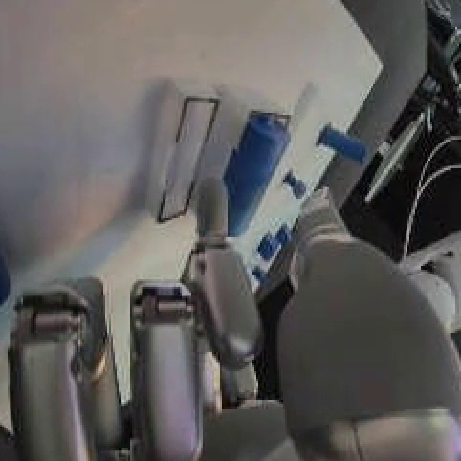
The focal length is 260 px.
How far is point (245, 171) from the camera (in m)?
0.132
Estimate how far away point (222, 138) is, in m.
0.120
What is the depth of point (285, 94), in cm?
16.1
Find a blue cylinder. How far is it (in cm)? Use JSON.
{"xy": [263, 142], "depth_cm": 12.3}
